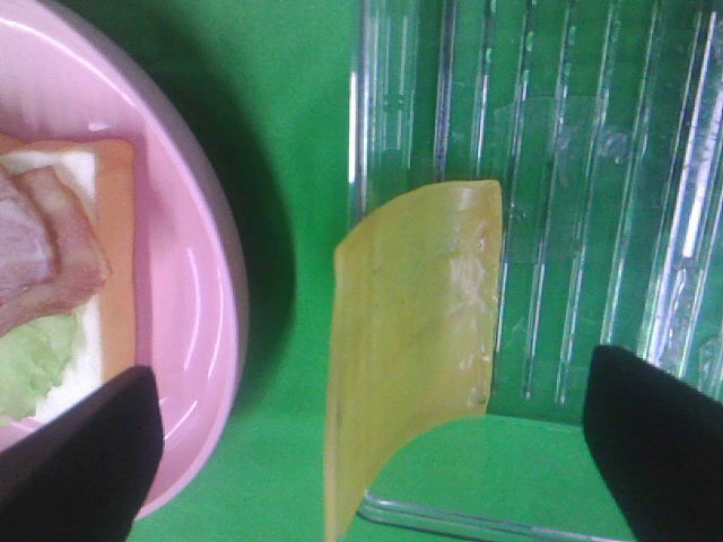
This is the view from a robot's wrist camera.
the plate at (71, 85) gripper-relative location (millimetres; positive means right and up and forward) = (-93, 56, 94)
